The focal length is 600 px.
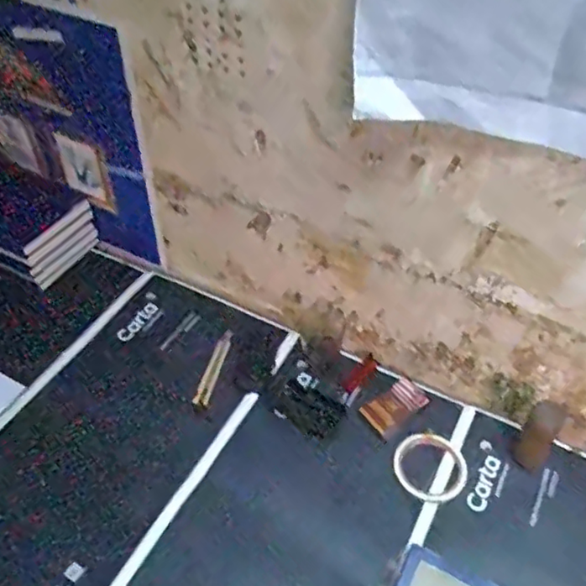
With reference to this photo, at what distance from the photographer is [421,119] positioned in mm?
646

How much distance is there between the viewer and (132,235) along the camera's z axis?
1.228 meters

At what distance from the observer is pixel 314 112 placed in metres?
0.752

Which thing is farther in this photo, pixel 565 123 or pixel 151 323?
pixel 151 323

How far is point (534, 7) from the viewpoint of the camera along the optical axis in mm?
550

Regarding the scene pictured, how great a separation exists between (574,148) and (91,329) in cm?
76.0

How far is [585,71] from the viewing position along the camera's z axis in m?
0.563

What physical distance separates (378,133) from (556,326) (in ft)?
1.075

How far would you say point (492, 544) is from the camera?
75.7cm

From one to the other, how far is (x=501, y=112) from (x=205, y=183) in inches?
18.08

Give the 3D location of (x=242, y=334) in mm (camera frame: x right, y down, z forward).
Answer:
(-85, 69, 1000)

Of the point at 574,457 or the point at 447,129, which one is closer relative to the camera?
the point at 447,129

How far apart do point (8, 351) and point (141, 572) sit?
24.07 inches

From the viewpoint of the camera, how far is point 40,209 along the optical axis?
1.013 metres

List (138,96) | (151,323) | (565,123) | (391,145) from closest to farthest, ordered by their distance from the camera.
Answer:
(565,123) → (391,145) → (138,96) → (151,323)

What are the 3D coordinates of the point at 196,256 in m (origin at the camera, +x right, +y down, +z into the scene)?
(-0.165, -0.063, 1.026)

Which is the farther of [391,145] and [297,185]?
[297,185]

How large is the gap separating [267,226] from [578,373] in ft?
1.571

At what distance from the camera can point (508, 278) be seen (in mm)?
734

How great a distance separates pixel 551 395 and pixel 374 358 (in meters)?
0.265

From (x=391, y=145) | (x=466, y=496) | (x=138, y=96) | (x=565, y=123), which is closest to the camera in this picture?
(x=565, y=123)

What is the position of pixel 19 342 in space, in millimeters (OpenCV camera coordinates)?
(-530, 95, 1160)

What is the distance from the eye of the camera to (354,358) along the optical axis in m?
0.943
